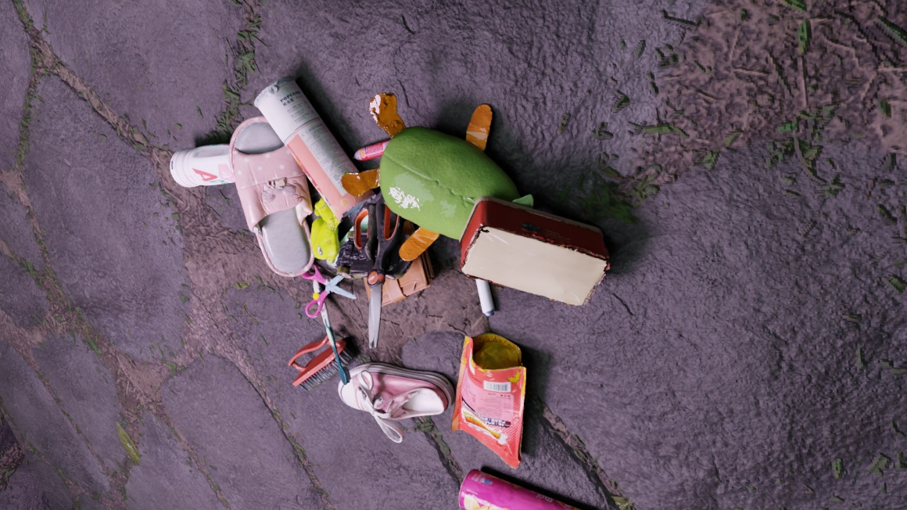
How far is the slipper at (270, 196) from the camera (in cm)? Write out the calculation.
Edge pixels: (251, 117), (299, 275)
True span across the line of sight ≈ 26.4 cm
Apparent span = √((299 - 251)² + (275 - 117)²) = 165 px
Focal length ≈ 720 px
Distance from the camera = focal length · true span / apparent span = 720 · 26.4 / 165 = 115.2 cm
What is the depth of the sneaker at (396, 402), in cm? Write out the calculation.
Edge pixels: (338, 393), (454, 393)
True span across the line of sight ≈ 19.4 cm
Apparent span = 454 - 338 = 116 px
Distance from the camera = focal length · true span / apparent span = 720 · 19.4 / 116 = 120.4 cm
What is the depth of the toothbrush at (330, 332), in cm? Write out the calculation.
Edge pixels: (315, 281), (347, 383)
True span across the line of sight ≈ 18.3 cm
Apparent span = √((347 - 315)² + (383 - 281)²) = 107 px
Distance from the camera = focal length · true span / apparent span = 720 · 18.3 / 107 = 123.1 cm
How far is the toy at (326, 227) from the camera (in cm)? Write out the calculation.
Edge pixels: (322, 198), (322, 260)
True span across the line of sight ≈ 9.8 cm
Apparent span = 260 - 198 = 62 px
Distance from the camera = focal length · true span / apparent span = 720 · 9.8 / 62 = 113.8 cm
